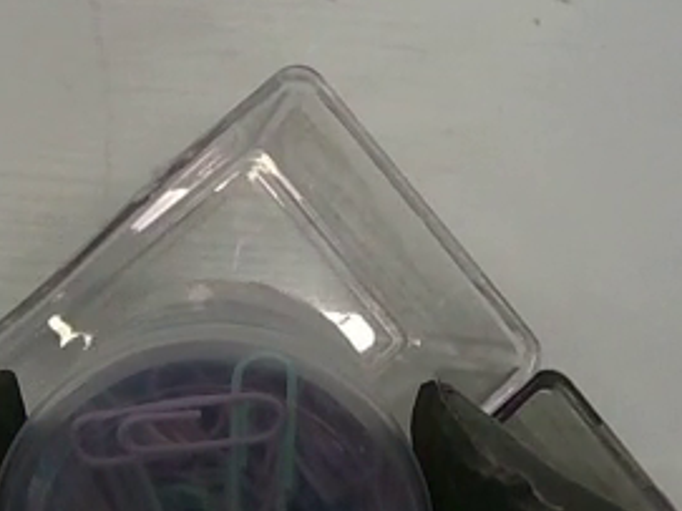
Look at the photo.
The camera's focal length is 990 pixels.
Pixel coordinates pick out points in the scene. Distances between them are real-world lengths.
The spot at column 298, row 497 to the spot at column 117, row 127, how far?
14.9 cm.
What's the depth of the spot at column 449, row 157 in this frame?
27.2 cm.
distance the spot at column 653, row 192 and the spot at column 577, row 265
3.1 cm.
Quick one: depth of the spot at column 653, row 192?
28.6 cm.
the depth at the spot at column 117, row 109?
25.2 cm.
